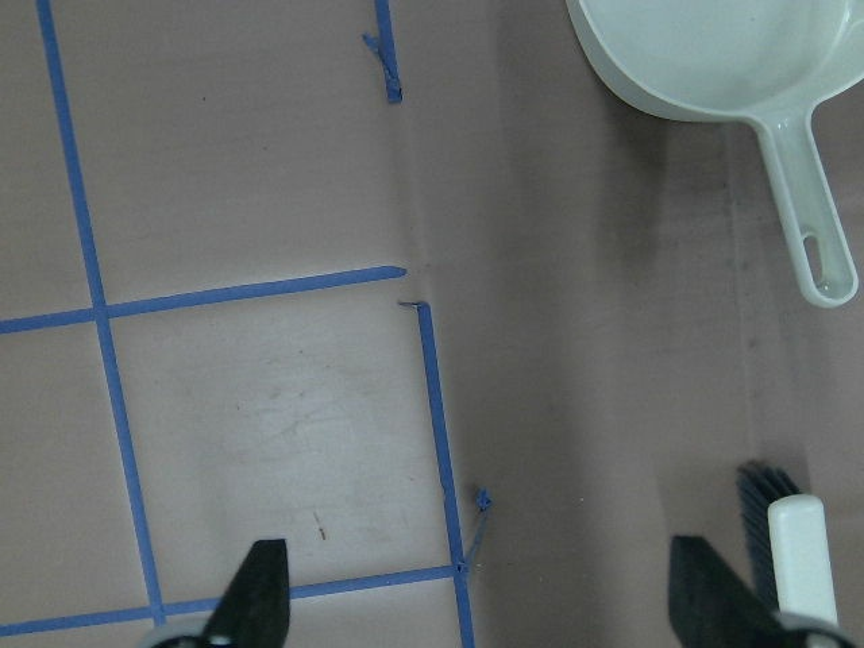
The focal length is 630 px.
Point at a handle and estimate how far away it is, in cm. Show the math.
Pixel: (826, 276)
Edge pixels: (781, 116), (835, 307)
Apparent size = √((835 - 781)² + (307 - 116)²) = 198 px
True size ≈ 12.7 cm
Distance from the camera = focal length × true size / apparent size = 630 × 12.7 / 198 = 40.4 cm
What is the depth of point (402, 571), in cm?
49.1
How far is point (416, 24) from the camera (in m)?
0.453
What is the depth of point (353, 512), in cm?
48.6
